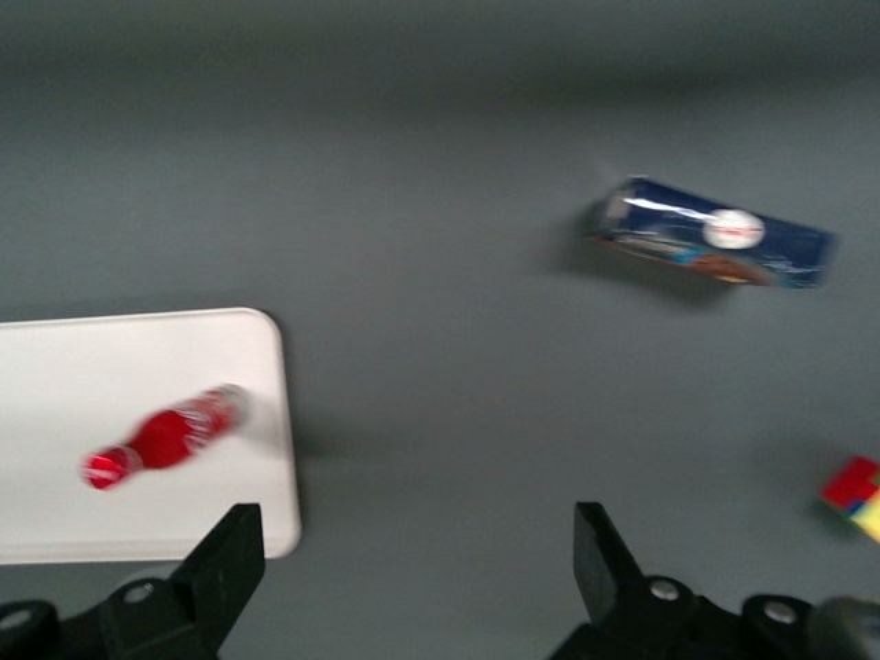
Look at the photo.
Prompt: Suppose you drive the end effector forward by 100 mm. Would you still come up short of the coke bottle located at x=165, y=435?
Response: yes

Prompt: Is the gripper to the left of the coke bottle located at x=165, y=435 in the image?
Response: no

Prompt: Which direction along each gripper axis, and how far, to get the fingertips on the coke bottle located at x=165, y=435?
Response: 218 mm to the left, 65 mm down, 261 mm forward

